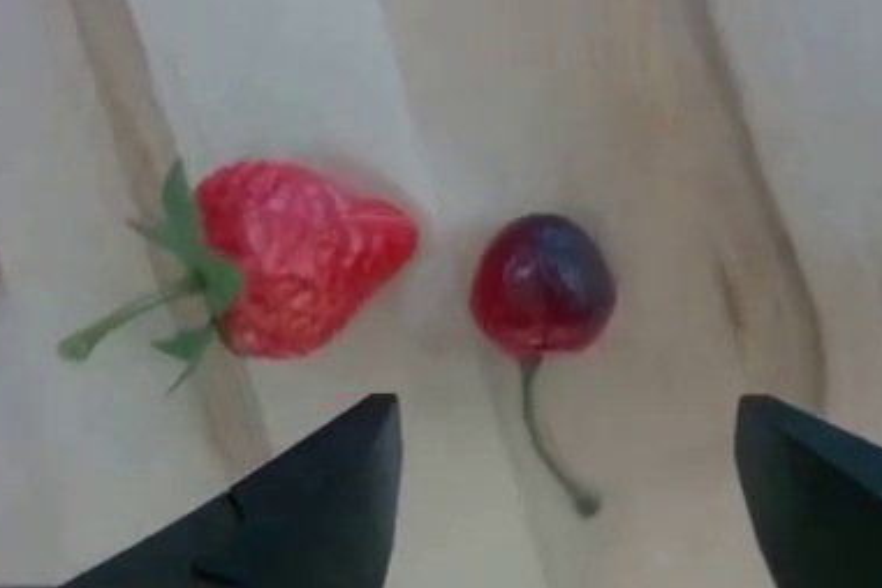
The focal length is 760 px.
To carry something from the cherry at pixel (545, 285) over to the strawberry at pixel (302, 258), which direction in the camera image does the arm travel, left or right? Answer: Left
Which way should the gripper move sideways to bump into the strawberry at pixel (302, 258), left or right, from the camera's view? Answer: Left
